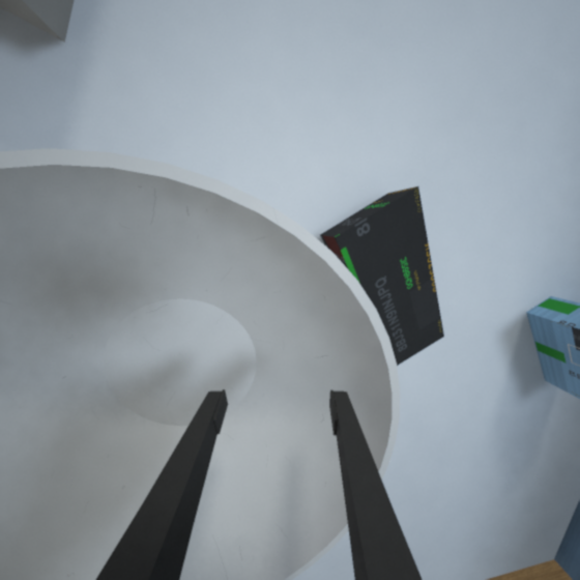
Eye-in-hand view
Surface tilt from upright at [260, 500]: 42 degrees
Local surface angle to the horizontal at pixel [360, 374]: 57 degrees
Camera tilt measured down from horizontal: 72 degrees
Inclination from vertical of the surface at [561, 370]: 0 degrees
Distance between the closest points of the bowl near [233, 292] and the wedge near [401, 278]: 3.5 cm
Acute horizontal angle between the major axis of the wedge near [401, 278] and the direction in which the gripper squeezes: 61 degrees
